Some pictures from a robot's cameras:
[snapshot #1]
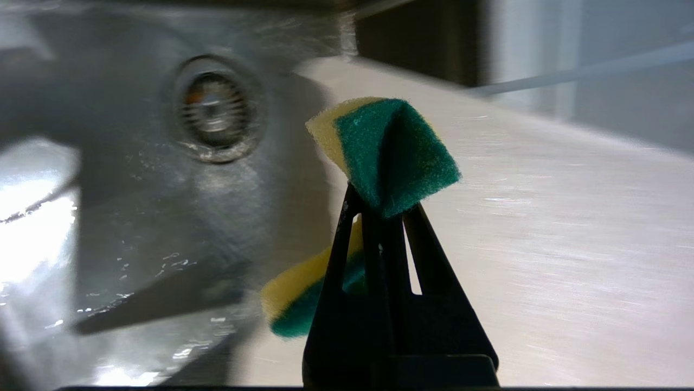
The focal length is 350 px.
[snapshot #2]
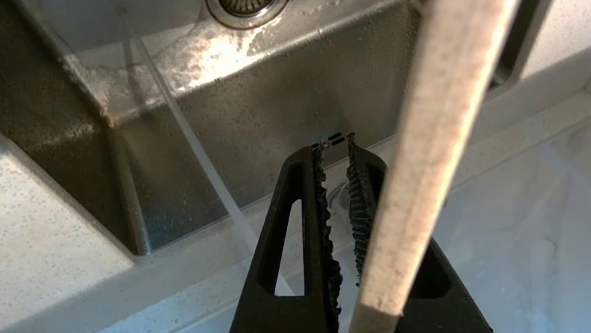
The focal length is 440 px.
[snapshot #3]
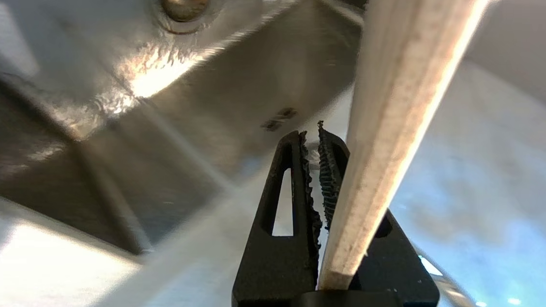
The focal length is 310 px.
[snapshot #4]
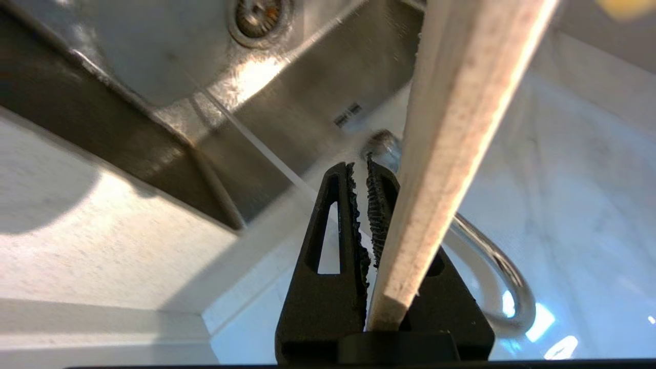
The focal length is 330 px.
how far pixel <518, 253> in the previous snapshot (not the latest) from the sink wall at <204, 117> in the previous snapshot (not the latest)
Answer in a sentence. The distance from pixel <518, 253> in the previous snapshot (not the latest) to the sink wall at <204, 117> in the previous snapshot (not the latest) is 51.9 cm.
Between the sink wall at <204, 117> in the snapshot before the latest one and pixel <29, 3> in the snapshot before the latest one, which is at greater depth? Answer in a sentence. Measured from the camera, the farther of the sink wall at <204, 117> in the snapshot before the latest one and pixel <29, 3> in the snapshot before the latest one is the sink wall at <204, 117> in the snapshot before the latest one.
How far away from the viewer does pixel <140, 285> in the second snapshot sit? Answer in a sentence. In camera coordinates, pixel <140, 285> in the second snapshot has a depth of 50.9 cm.
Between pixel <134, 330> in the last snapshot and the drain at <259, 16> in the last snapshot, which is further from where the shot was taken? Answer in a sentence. Between the drain at <259, 16> in the last snapshot and pixel <134, 330> in the last snapshot, the greater distance from the camera belongs to the drain at <259, 16> in the last snapshot.
